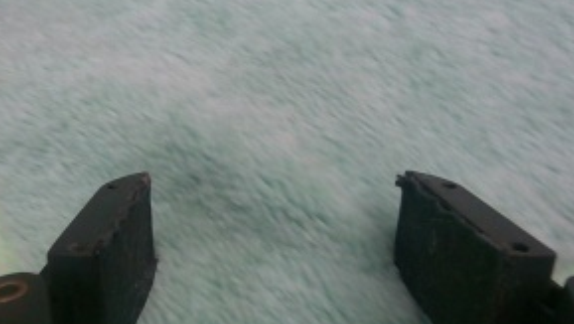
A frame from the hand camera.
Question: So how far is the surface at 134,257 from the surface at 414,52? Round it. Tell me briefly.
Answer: Estimated: 11 centimetres.

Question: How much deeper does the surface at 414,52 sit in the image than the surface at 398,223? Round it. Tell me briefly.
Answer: By about 4 centimetres.

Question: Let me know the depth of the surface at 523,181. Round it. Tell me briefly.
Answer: About 12 centimetres.

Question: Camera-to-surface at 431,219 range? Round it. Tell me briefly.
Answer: Looks like 8 centimetres.

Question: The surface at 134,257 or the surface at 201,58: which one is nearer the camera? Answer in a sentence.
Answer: The surface at 134,257 is closer to the camera.

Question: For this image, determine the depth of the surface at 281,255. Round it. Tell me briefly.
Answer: About 11 centimetres from the camera.

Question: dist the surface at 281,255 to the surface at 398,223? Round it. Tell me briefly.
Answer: Somewhere around 3 centimetres.

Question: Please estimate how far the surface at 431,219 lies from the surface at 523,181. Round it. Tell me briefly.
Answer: Estimated: 6 centimetres.

